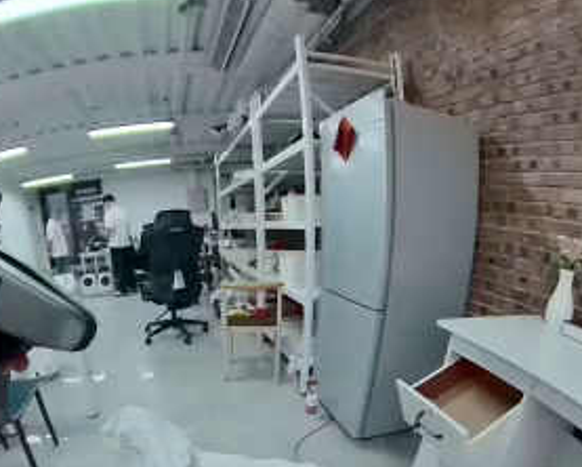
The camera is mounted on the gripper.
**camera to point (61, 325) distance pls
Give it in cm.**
Somewhere near 13.2 cm.

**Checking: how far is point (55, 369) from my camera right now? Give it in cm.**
208.9 cm or so.

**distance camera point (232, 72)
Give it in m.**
I'd say 4.196 m.

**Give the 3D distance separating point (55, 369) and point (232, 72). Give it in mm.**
4042 mm

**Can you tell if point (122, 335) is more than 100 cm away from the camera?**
Yep.

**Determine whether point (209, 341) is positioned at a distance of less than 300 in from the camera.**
Yep.

